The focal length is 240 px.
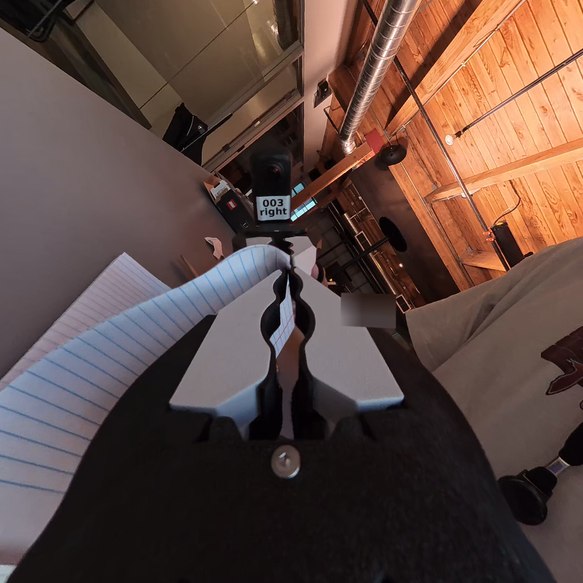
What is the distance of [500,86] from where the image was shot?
91.84 inches

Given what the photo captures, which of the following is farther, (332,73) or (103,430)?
(332,73)

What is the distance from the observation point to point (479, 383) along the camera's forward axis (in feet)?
0.934

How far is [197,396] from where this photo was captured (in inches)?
2.60

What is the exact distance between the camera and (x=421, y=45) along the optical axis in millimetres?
2773

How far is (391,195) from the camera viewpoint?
4449mm

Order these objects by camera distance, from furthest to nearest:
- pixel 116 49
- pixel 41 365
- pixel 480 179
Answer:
pixel 116 49, pixel 480 179, pixel 41 365

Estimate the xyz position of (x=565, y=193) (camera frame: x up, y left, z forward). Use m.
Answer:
(0.951, -2.667, 2.383)

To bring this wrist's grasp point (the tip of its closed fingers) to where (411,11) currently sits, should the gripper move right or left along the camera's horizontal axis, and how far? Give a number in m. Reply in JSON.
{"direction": "right", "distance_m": 0.872}

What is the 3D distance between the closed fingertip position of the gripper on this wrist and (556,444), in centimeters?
27.4

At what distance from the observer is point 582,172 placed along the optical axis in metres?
2.155

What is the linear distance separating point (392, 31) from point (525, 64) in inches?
46.59

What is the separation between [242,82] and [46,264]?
3728 mm

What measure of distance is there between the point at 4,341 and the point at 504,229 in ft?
12.218

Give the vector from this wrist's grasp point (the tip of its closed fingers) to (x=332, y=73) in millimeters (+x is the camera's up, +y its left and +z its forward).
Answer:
(3437, -645, 3712)

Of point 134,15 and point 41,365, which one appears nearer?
point 41,365

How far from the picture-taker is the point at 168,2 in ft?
5.844

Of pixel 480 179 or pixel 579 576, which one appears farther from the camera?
pixel 480 179

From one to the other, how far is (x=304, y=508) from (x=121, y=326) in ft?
0.362

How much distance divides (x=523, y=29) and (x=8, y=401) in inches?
135.11

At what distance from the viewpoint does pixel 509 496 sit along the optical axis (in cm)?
20.8

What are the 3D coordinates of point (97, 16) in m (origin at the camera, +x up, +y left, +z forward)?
(3.772, 2.660, 3.356)

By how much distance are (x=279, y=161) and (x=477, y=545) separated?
28.0 cm

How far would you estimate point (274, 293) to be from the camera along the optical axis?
107mm

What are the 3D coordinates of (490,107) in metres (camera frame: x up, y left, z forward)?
(1.900, -2.063, 2.532)

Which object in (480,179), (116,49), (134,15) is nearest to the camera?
(134,15)

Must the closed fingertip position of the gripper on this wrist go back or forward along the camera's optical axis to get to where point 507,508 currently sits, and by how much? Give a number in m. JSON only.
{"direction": "back", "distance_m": 0.106}
